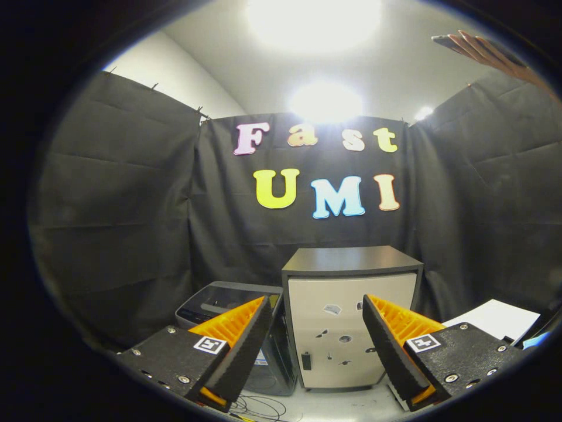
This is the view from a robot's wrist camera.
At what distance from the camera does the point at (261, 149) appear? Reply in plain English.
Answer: The point at (261, 149) has a depth from the camera of 54.7 inches.
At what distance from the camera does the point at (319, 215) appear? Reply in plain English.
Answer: The point at (319, 215) has a depth from the camera of 49.5 inches.
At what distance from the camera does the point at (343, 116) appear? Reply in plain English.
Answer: The point at (343, 116) has a depth from the camera of 55.3 inches.
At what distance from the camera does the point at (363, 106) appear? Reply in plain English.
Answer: The point at (363, 106) has a depth from the camera of 101.8 inches.
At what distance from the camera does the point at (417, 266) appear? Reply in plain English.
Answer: The point at (417, 266) has a depth from the camera of 15.6 inches.
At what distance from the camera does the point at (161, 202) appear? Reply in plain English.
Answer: The point at (161, 202) has a depth from the camera of 38.7 inches.
